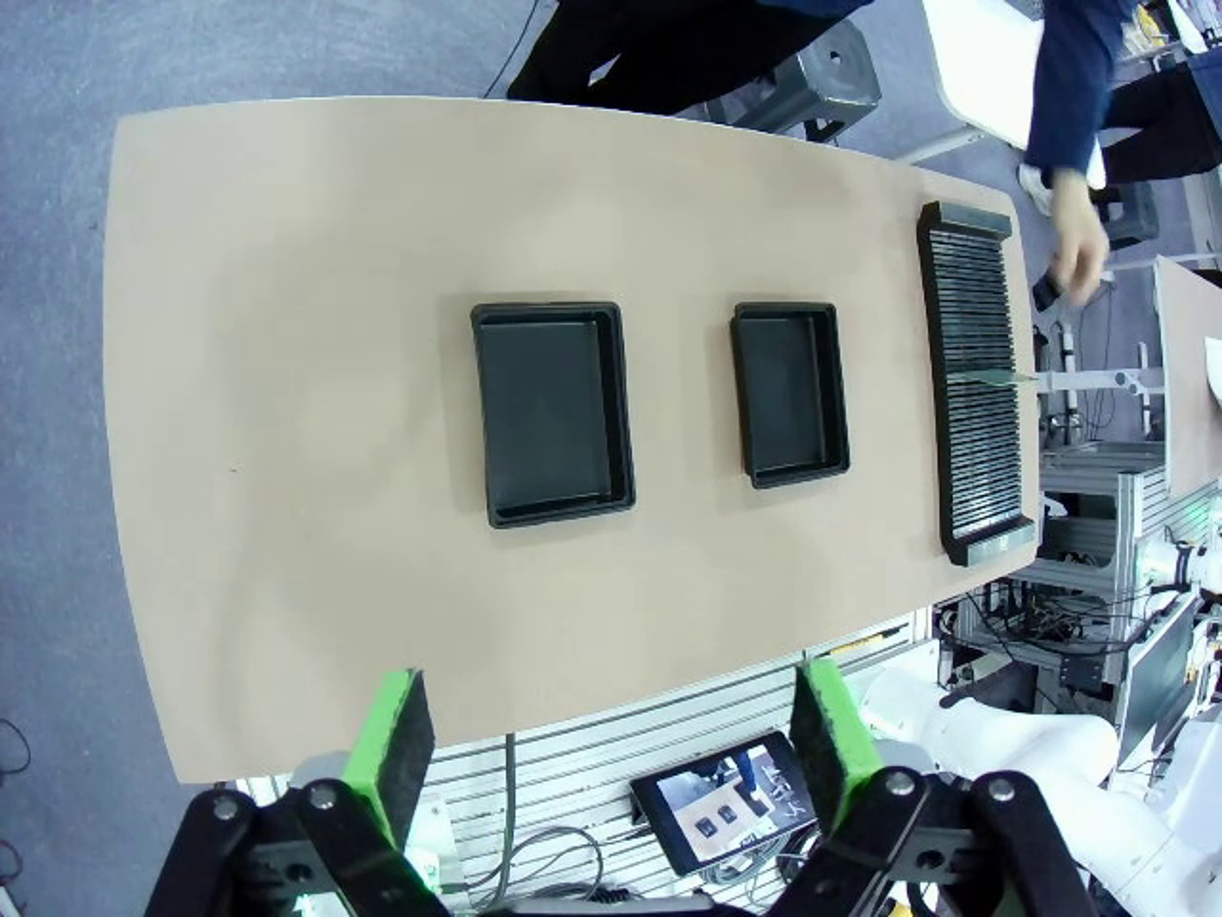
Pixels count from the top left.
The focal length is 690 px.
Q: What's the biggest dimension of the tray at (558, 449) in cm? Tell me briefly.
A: close to 19.0 cm
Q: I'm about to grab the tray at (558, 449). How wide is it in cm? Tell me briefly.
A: Something like 12.8 cm.
